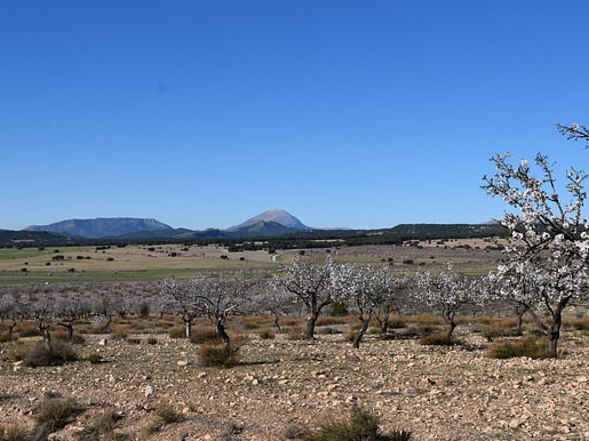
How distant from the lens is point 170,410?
47.0ft

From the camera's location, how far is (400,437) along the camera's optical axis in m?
11.3

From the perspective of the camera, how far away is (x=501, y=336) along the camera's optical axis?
33456 millimetres

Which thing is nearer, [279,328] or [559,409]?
[559,409]

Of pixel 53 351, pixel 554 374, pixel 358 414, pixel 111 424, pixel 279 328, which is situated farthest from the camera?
pixel 279 328

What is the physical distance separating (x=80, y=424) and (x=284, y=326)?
102ft

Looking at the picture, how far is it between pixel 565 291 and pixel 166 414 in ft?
45.3

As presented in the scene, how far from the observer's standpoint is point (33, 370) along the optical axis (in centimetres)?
2185

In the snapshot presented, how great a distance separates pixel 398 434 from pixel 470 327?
32.7 meters

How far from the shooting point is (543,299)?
76.8ft

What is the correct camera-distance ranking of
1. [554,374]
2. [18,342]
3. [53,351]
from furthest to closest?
1. [18,342]
2. [53,351]
3. [554,374]

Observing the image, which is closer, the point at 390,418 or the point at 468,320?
the point at 390,418

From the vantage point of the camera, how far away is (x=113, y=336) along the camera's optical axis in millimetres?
37112

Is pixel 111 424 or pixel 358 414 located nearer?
pixel 358 414

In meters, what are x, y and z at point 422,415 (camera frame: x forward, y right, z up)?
(13.22, 3.08, -4.70)

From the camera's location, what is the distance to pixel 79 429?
14.5m

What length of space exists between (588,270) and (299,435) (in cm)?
820

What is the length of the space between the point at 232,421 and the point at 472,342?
1976 cm

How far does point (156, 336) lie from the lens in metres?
36.8

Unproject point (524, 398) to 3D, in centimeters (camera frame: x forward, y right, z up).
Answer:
(1451, 604, -468)

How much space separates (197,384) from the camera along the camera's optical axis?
18.0 metres

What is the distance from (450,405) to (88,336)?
3103 cm

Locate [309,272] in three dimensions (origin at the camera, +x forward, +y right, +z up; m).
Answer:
(35.23, 0.95, -3.38)
